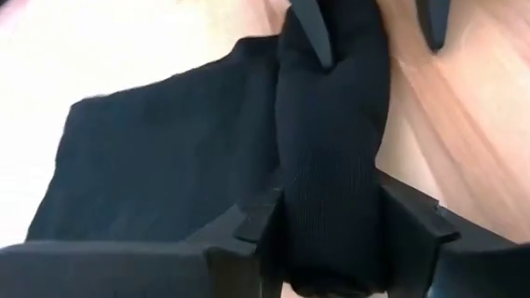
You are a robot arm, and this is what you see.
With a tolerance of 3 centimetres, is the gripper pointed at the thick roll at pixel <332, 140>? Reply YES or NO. YES
